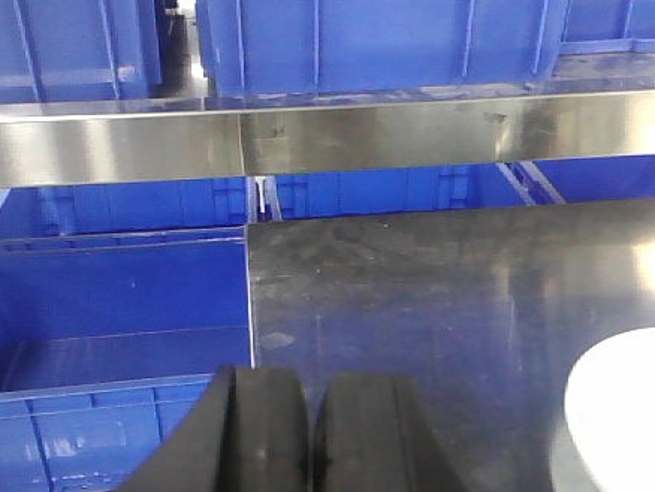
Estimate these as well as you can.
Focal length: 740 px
how about point (554, 322), is it farther than 29 inches from the camera
(yes/no) no
I'm checking: point (207, 210) further than 40 inches from the camera? (yes/no) yes
Estimate the distance between the camera and point (310, 117). [inches] around 23.7 inches
Could you figure out which of point (362, 210) and point (250, 397) is farther away? point (362, 210)
Which of point (196, 489) and point (15, 77) is the camera farther from? point (15, 77)
